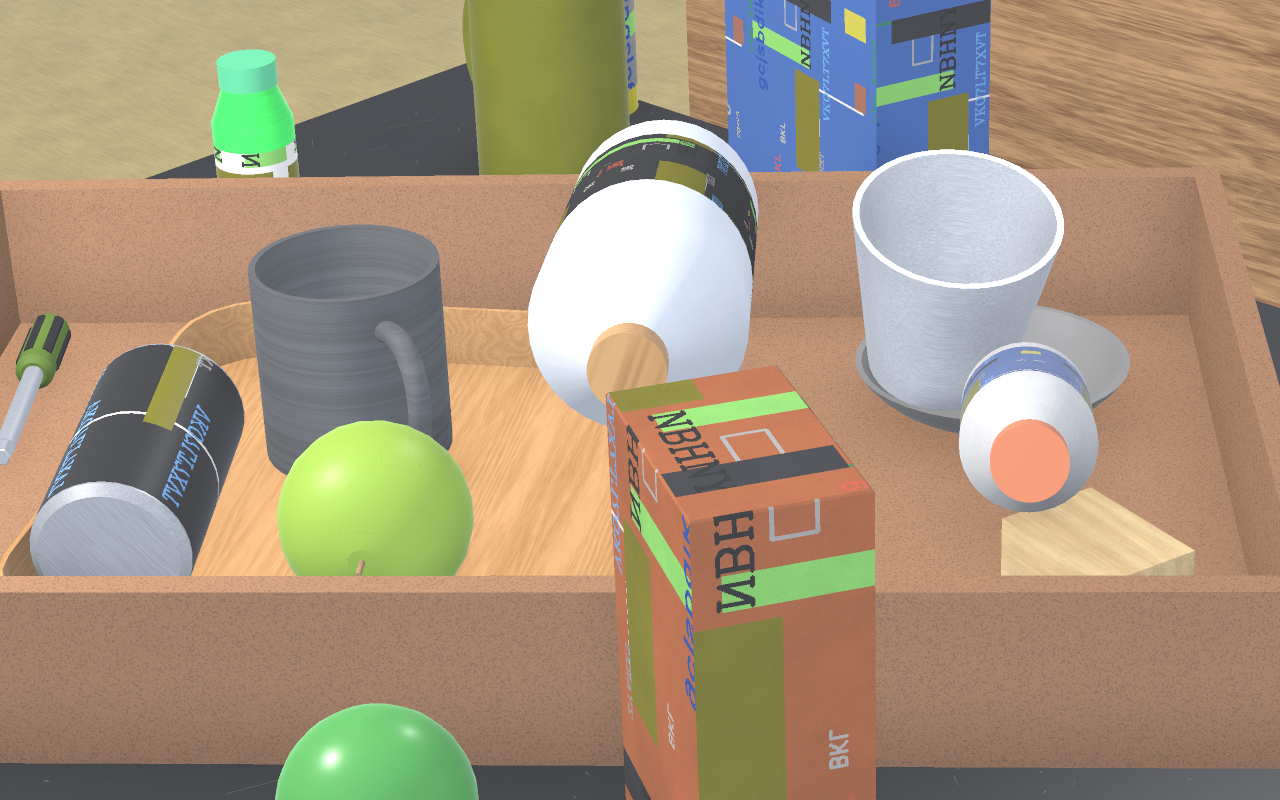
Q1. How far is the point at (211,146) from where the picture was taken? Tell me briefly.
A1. It's 133.1 in away.

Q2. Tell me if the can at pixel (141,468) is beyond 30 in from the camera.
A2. Yes

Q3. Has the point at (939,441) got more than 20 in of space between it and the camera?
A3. Yes

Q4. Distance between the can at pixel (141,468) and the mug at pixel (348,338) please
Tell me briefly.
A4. Roughly 4.9 in in a straight line.

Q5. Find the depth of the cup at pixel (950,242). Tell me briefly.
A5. 52.1 in or so.

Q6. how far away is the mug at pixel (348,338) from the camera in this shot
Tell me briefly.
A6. Approximately 50.0 in.

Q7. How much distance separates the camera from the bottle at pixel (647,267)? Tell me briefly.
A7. 44.8 in or so.

